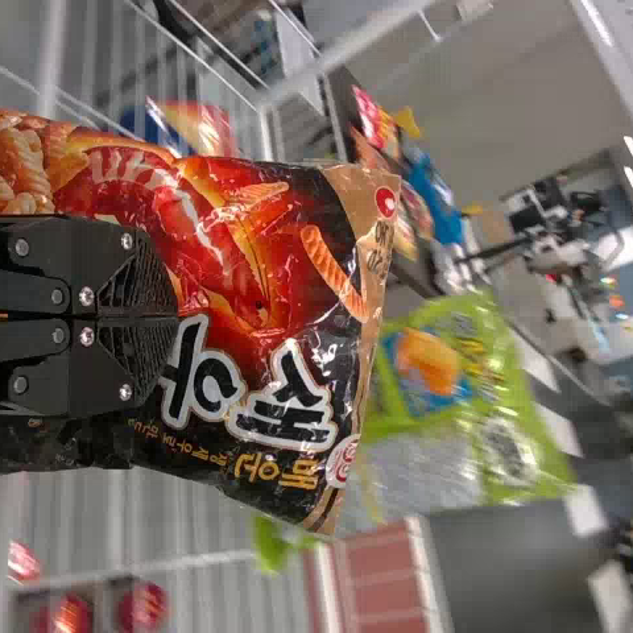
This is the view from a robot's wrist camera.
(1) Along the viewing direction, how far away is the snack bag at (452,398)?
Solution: 366 mm
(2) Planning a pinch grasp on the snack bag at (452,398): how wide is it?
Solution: 130 mm
